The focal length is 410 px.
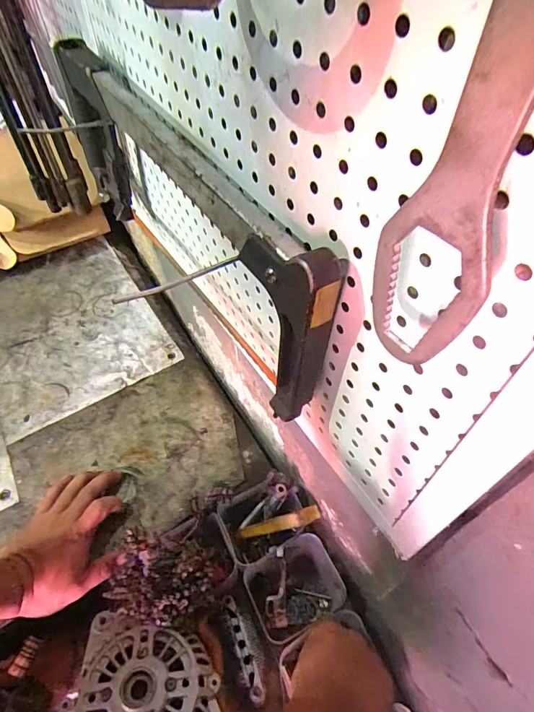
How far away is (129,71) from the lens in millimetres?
329

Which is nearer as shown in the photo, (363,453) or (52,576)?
(363,453)

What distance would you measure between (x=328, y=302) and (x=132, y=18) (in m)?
0.252

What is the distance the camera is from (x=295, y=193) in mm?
199

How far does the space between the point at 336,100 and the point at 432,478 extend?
0.587 feet

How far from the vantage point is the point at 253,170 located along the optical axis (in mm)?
222

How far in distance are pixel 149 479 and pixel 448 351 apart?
0.512 meters

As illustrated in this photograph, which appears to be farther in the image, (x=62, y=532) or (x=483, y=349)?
(x=62, y=532)

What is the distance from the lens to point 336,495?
460 millimetres

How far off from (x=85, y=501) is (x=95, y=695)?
0.201 m

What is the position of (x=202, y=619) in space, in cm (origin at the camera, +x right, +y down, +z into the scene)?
(-8.1, 33.1, 52.0)

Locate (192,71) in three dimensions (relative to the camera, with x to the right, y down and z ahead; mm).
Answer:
(-43, -163, 238)

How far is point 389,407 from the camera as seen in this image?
0.217 meters

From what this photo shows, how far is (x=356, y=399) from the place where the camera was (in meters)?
0.242

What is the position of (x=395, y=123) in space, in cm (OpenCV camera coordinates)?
(4.2, -7.6, 13.7)

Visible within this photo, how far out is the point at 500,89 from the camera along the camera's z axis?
0.280ft

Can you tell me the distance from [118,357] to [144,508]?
26.9 cm

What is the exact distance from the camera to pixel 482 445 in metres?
0.172

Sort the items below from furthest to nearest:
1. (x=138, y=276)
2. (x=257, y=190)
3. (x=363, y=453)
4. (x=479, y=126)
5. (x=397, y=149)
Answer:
(x=138, y=276), (x=363, y=453), (x=257, y=190), (x=397, y=149), (x=479, y=126)

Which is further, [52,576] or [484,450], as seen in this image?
[52,576]

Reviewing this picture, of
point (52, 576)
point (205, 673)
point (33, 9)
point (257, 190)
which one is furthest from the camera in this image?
point (33, 9)

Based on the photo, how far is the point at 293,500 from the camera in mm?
554

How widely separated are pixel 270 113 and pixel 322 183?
4.1cm
